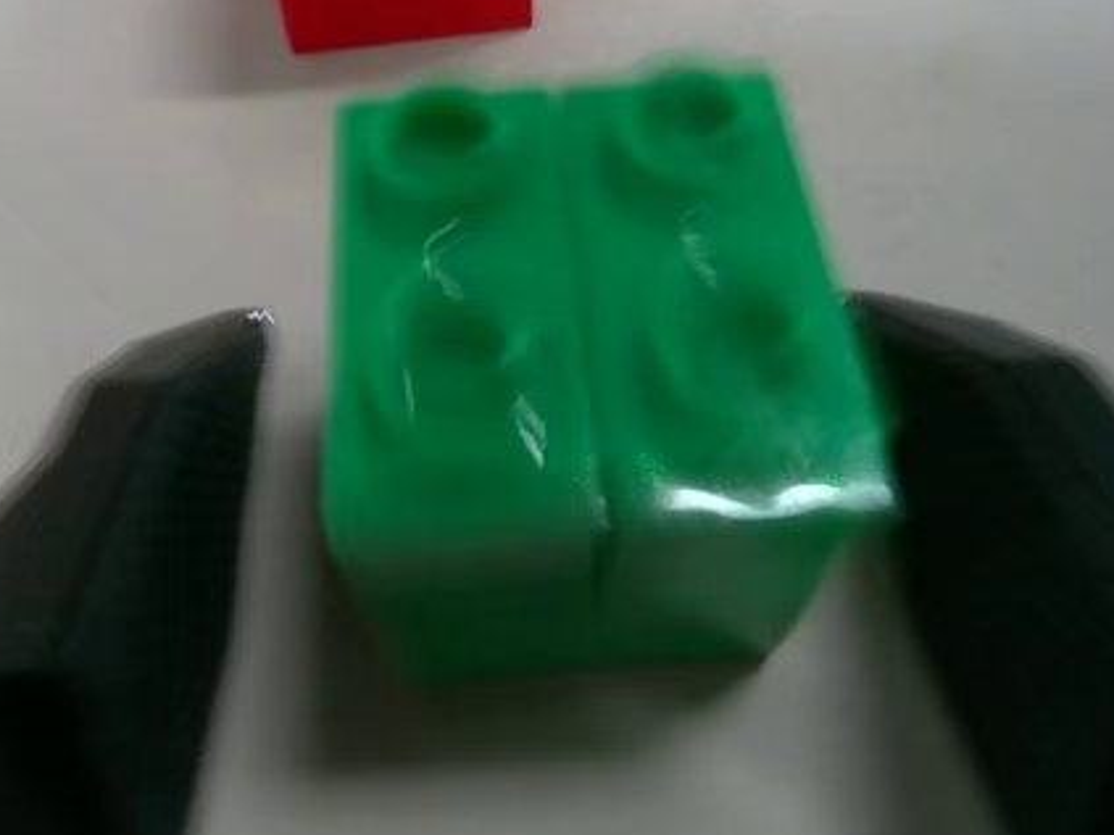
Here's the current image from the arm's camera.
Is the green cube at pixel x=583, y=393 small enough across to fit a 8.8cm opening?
Yes.

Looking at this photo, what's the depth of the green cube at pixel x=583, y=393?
2.7in.

